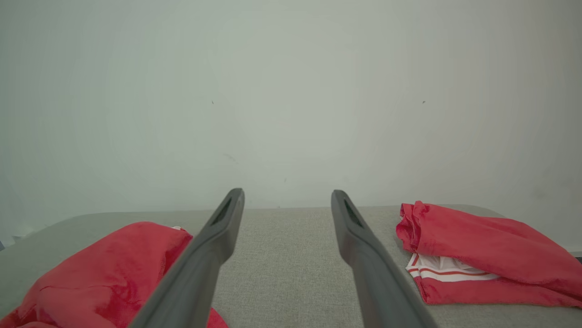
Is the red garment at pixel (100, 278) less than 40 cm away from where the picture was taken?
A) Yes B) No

A

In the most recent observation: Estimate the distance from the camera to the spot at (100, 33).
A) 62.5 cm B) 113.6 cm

A

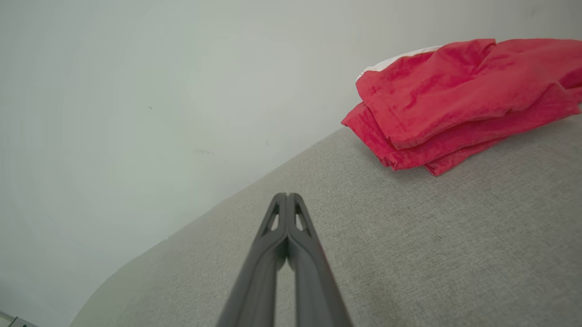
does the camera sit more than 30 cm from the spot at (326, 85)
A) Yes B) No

A

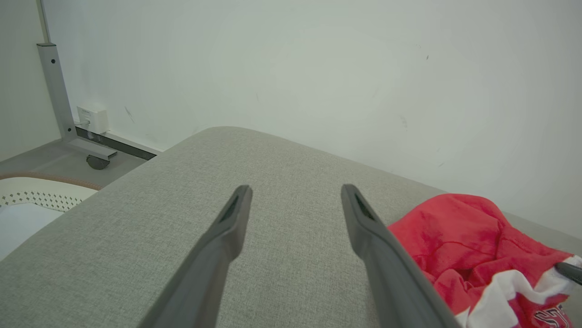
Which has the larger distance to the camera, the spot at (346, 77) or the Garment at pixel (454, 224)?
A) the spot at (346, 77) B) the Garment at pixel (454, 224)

A

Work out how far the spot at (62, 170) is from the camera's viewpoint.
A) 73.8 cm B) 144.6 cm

A

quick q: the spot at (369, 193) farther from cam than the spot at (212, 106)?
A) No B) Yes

A

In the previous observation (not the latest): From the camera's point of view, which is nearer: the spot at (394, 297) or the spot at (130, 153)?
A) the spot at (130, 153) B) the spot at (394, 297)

B

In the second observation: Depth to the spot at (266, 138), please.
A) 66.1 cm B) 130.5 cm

A

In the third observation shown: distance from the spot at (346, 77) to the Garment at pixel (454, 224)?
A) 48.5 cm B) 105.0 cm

A

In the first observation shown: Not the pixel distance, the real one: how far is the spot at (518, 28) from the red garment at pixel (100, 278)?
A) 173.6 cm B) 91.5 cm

B

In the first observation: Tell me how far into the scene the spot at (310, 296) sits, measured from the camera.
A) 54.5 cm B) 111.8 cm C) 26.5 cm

C

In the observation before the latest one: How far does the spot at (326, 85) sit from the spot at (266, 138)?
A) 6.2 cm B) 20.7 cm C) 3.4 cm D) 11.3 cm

B

